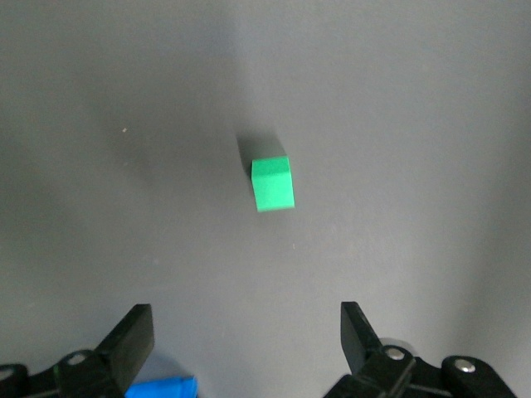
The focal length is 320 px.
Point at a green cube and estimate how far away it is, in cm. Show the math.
Pixel: (271, 172)
Opposite edges: (268, 158), (275, 209)
Apparent size = sqrt((275 - 268)**2 + (209 - 158)**2) = 51 px
Actual size ~ 4.9 cm
Distance from the camera = focal length * actual size / apparent size = 320 * 4.9 / 51 = 30.7 cm
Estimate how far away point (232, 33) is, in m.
0.251
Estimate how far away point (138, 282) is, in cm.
39.2
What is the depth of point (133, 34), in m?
0.249
